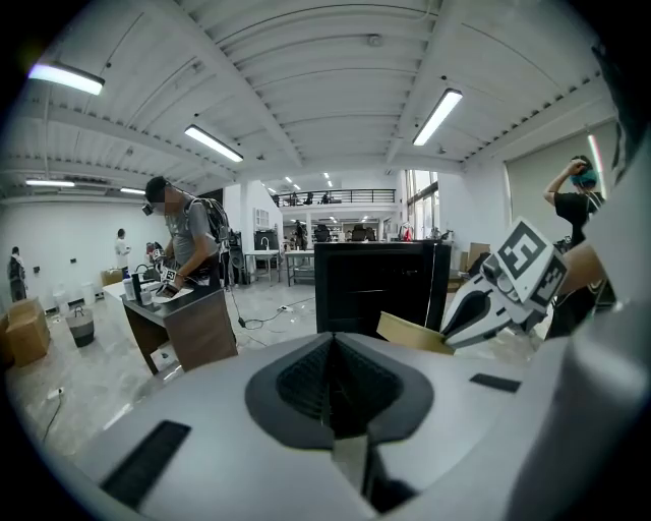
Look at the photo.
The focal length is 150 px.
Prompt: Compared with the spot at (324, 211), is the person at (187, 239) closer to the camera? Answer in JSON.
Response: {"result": true}

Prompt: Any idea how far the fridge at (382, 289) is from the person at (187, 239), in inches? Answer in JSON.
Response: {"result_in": 52.8}

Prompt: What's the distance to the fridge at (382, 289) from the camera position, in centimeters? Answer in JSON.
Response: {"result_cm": 57.4}

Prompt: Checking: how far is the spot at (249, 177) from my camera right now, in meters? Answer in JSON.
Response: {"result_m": 3.193}

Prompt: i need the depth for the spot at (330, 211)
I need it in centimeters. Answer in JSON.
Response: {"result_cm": 446.6}

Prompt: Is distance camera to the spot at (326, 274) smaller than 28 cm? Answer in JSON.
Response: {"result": false}

